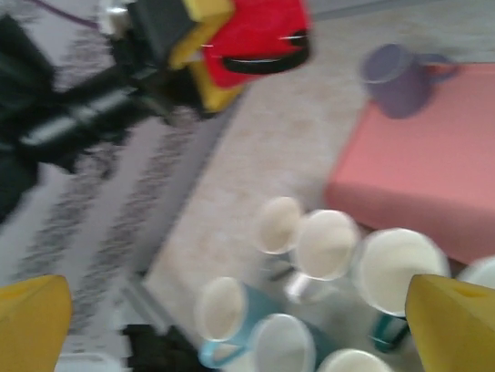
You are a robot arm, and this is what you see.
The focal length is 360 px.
Pulled directly away from the camera, would the handle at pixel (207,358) lead the way ahead of the red mug? Answer: yes
Someone ordered these by distance from the lens, farthest first: the red mug, then the handle. Is that wrong or correct? Answer: wrong
If paint floods the photo upward from the bottom, does the red mug stay clear of it longer than the handle? Answer: yes
